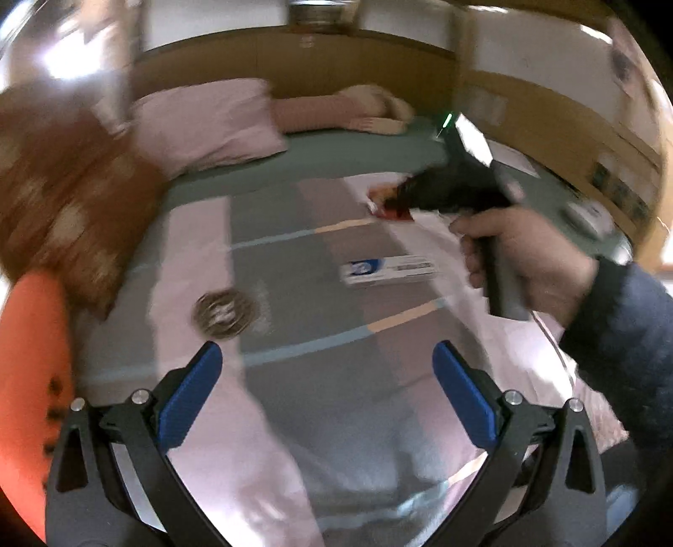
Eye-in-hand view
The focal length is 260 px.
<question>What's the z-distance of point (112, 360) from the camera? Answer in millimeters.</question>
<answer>239 mm</answer>
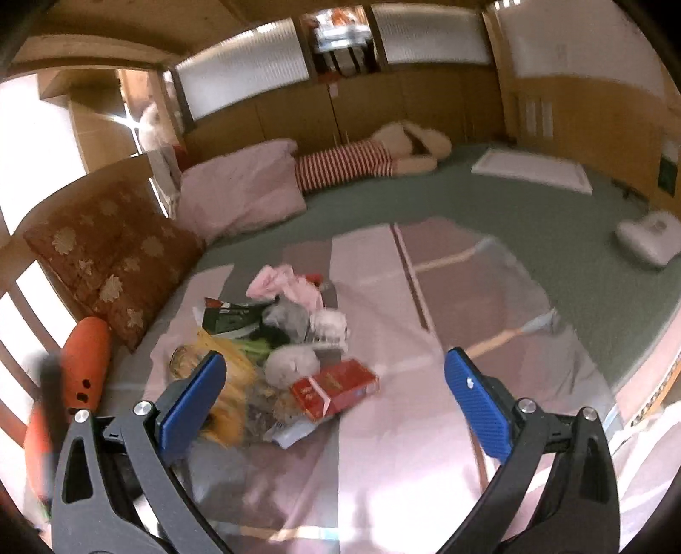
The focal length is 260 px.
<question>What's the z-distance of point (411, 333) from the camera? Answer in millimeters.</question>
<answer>349 mm</answer>
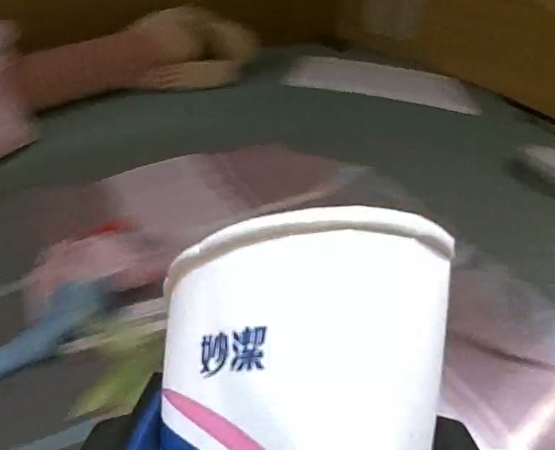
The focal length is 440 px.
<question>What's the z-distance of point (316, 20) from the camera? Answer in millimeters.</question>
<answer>1651 mm</answer>
